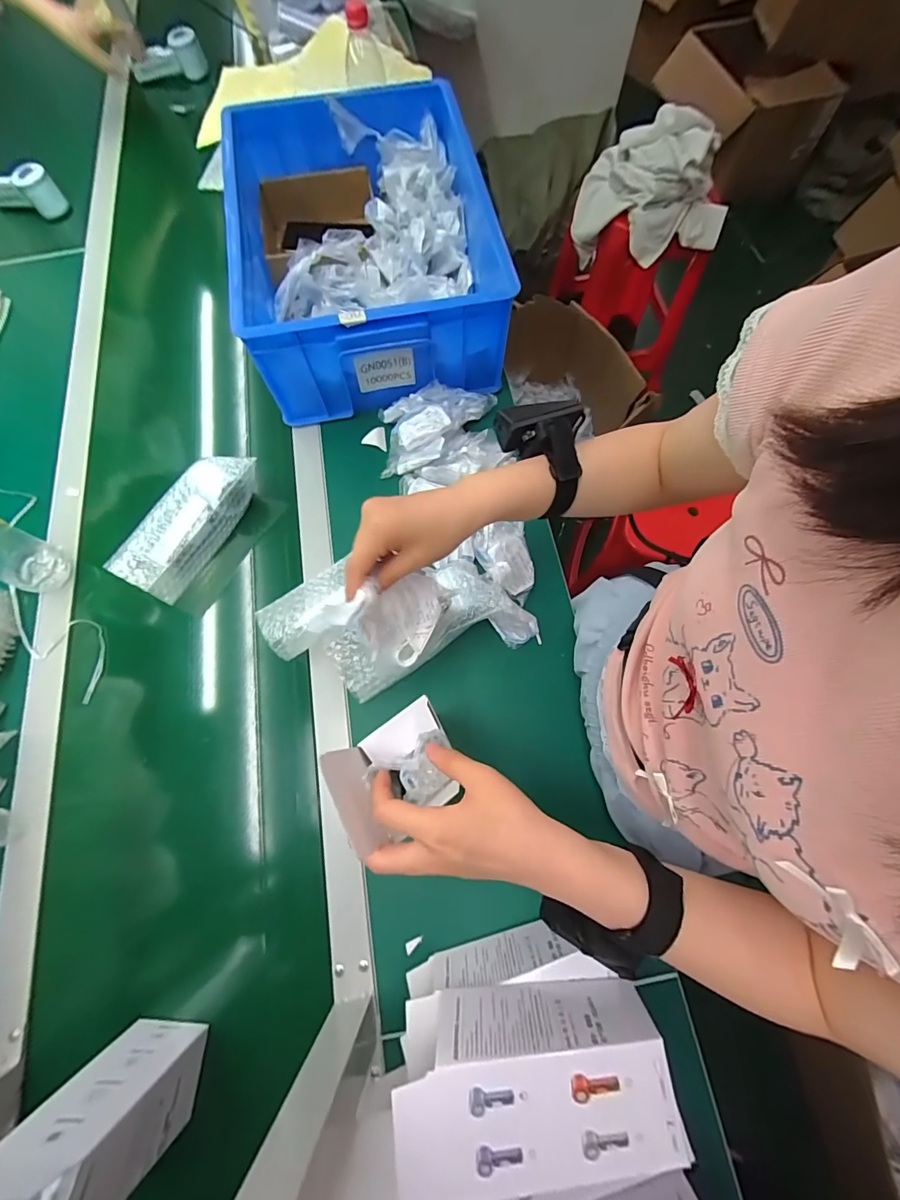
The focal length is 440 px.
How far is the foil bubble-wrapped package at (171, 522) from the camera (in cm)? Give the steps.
Edges: (250, 457), (137, 589)
Actual span ~ 22.6 cm
Apparent span = sqrt((250 - 137)**2 + (589 - 457)**2) = 174 px
Distance from the camera = focal length * actual span / apparent span = 440 * 22.6 / 174 = 57.1 cm
